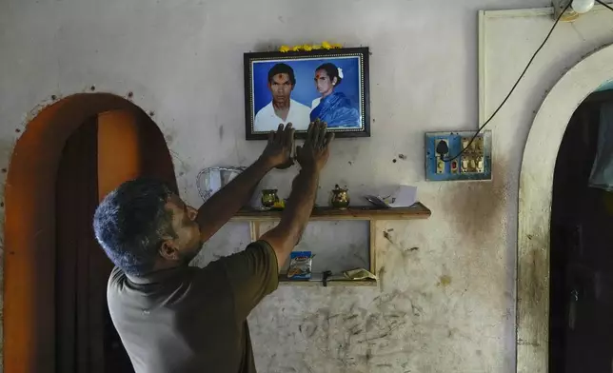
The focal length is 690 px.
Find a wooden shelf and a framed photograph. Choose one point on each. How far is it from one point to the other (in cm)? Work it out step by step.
Wooden shelf: pixel (342, 213), depth ≈ 226.2 cm
Framed photograph: pixel (307, 91), depth ≈ 241.9 cm
Offset in the image plane ≈ 43.3 cm
Depth offset = 241.9 − 226.2 = 15.7 cm
Straight-line distance = √(offset in the image plane² + depth offset²) = √(43.3² + 15.7²) = 46.1 cm
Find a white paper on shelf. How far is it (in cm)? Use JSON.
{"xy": [395, 197], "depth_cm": 235.4}
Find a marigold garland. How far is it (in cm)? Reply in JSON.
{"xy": [310, 47], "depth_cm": 240.0}
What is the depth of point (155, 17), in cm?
249.2
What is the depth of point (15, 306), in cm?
261.4
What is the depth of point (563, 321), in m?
2.672
